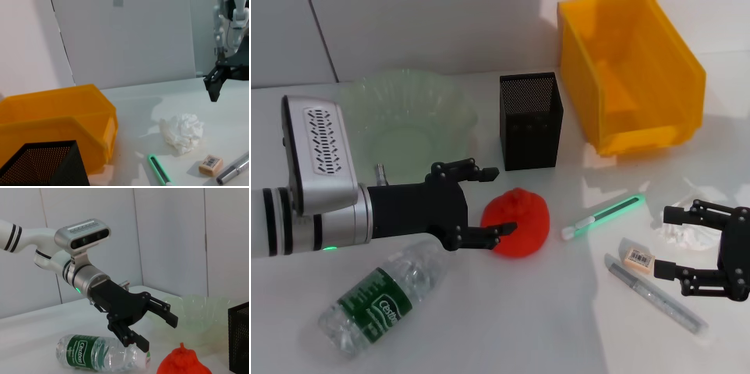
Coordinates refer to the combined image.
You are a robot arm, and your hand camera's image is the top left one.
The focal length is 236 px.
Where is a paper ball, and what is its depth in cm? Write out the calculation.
Position in the image: (182, 132)
Opposite edges: (164, 138), (203, 128)
Size in pixels = sqrt((203 - 164)^2 + (138 - 128)^2) = 40 px
Real size: about 6.9 cm
Distance from the camera = focal length * real size / size in pixels = 236 * 6.9 / 40 = 40.7 cm
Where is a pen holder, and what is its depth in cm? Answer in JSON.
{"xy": [43, 163], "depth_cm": 30.9}
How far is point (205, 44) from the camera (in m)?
2.425
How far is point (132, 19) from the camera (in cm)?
72.9
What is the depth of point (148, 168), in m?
0.381
